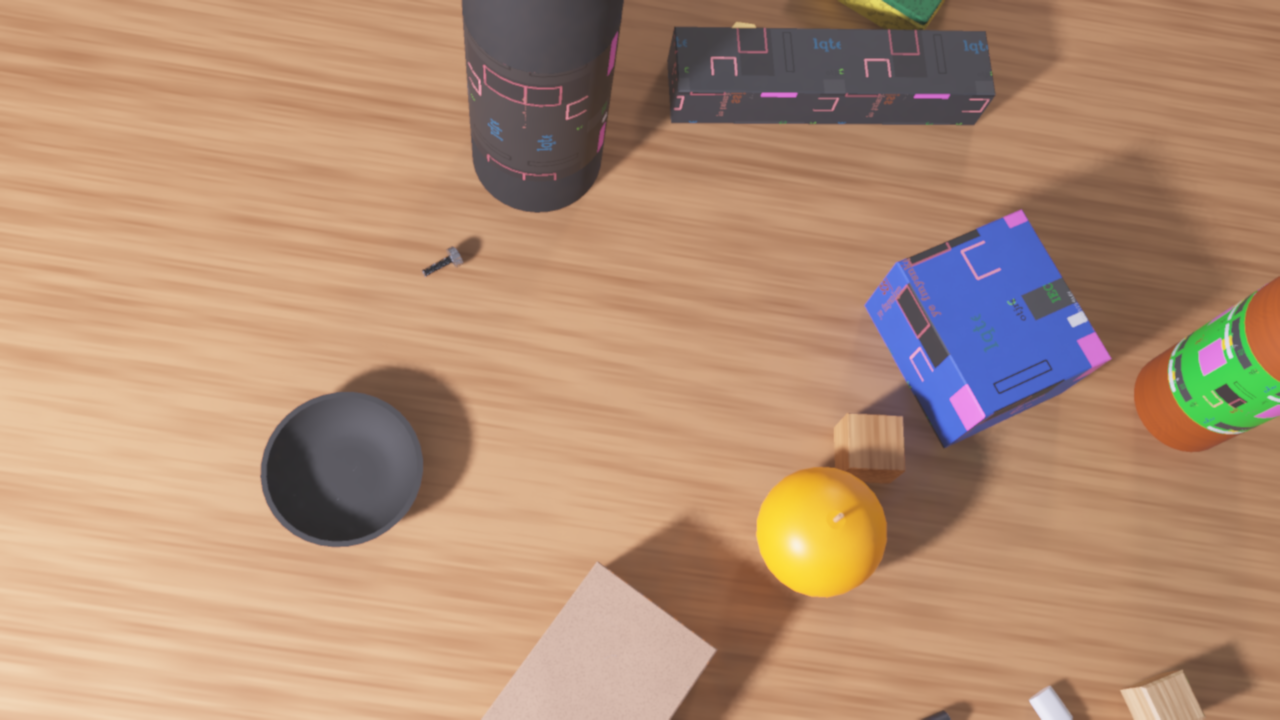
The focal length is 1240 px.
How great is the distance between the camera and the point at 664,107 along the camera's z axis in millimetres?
744

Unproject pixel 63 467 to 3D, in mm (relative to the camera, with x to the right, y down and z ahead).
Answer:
(-299, 56, 642)

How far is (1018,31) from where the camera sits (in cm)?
78.6

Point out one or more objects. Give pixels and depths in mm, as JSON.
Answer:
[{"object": "block", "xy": [870, 447], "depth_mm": 656}]

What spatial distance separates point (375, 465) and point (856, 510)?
0.251 metres

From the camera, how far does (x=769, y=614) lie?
65.3 centimetres

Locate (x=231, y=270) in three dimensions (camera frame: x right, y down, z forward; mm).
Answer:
(-226, -50, 685)

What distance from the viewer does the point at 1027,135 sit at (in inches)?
30.00

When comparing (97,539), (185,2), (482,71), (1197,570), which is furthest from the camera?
(185,2)

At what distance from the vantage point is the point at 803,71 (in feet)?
2.354

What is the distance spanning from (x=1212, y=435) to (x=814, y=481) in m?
0.231

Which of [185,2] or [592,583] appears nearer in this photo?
[592,583]

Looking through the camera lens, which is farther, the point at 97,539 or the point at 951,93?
the point at 951,93

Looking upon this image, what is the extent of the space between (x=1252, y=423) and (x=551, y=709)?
0.391 metres

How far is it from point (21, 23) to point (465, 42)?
1.005 ft

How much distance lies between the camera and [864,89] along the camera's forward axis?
718 mm

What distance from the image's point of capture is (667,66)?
75.3cm

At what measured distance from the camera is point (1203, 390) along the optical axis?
0.646 m
